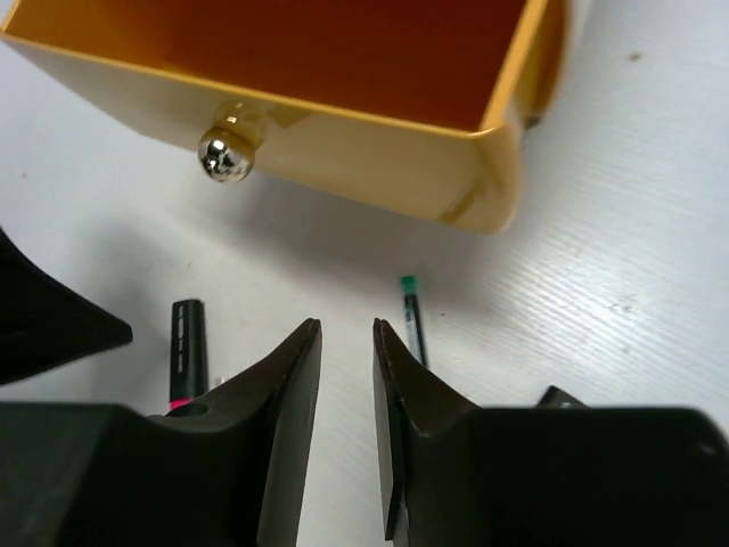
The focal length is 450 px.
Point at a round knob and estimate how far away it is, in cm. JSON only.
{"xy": [226, 154], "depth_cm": 17.5}
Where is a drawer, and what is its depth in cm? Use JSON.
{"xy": [391, 105], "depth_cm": 21.7}
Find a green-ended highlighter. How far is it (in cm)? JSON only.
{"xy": [414, 325], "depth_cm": 27.7}
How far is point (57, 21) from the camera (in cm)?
20.8
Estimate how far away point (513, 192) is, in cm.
14.9
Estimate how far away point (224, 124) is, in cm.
17.2
